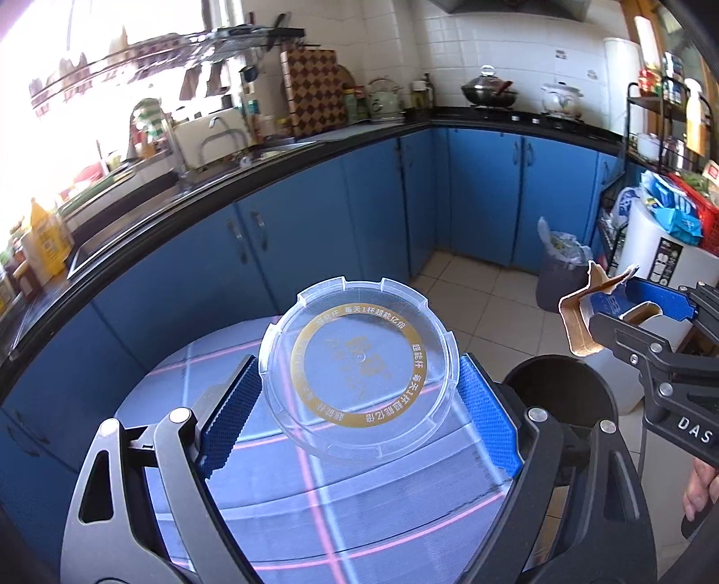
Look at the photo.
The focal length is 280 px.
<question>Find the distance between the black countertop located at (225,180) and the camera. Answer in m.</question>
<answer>0.544</answer>
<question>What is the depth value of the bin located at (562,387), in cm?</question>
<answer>37.0</answer>
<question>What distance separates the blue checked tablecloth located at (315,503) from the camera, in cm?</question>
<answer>20.6</answer>
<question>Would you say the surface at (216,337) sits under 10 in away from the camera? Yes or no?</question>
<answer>No</answer>
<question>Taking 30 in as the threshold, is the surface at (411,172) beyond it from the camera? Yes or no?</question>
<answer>Yes</answer>
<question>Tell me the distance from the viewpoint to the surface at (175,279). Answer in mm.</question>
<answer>471</answer>
